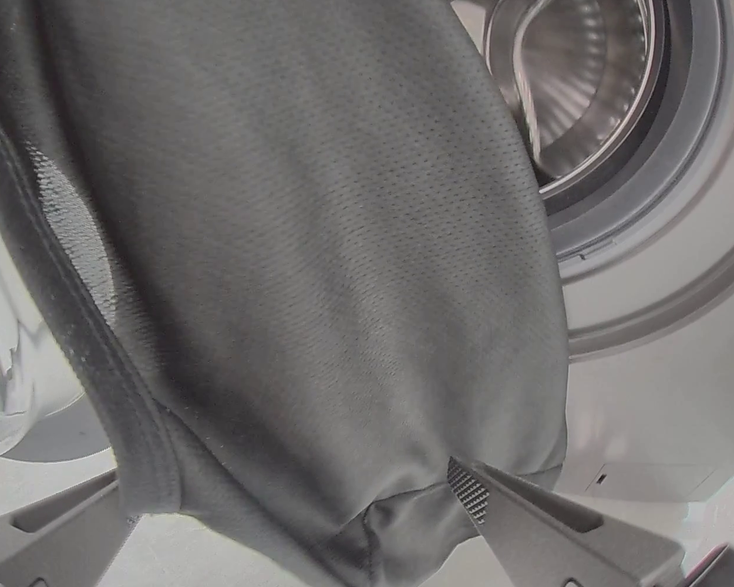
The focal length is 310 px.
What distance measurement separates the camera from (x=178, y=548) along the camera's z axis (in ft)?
1.079

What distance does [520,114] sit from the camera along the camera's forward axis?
34.9cm

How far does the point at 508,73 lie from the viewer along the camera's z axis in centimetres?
31.6

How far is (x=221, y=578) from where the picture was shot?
11.40 inches

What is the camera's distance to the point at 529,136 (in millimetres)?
366

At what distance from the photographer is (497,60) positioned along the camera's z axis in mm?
308

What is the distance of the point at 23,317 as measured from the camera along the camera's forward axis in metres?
0.110

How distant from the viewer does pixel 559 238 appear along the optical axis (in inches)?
6.17

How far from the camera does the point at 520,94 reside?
332 mm
